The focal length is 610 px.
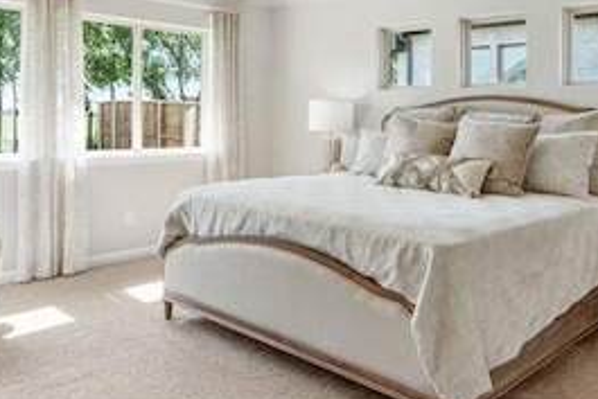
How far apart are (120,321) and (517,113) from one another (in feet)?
9.63

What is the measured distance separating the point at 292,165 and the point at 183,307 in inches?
98.9

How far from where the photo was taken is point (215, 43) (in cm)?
549

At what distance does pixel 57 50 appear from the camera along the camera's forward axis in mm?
4435

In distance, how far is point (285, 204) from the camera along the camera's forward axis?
3.08 meters

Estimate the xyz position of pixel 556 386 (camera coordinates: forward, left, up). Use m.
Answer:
(2.87, -1.16, -0.82)

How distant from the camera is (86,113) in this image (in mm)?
4915

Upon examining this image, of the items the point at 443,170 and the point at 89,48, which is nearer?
the point at 443,170

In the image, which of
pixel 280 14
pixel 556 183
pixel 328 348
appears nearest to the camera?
pixel 328 348

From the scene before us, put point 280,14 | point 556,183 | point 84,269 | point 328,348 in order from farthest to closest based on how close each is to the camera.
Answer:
point 280,14
point 84,269
point 556,183
point 328,348

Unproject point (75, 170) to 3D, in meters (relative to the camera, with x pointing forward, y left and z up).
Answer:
(4.64, 1.69, 0.25)

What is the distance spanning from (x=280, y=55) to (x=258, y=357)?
3.53 metres

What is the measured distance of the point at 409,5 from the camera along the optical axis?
4.80 metres

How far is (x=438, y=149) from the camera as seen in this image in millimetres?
4058

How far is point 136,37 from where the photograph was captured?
514cm

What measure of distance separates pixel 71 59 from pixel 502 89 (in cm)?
324

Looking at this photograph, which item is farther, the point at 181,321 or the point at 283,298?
the point at 181,321

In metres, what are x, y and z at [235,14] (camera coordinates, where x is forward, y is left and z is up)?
(5.57, 0.60, 1.77)

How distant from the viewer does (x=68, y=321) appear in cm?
371

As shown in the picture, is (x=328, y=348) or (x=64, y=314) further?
(x=64, y=314)

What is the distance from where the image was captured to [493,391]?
251 centimetres

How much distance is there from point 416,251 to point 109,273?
3039 mm

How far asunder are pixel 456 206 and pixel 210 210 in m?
1.32
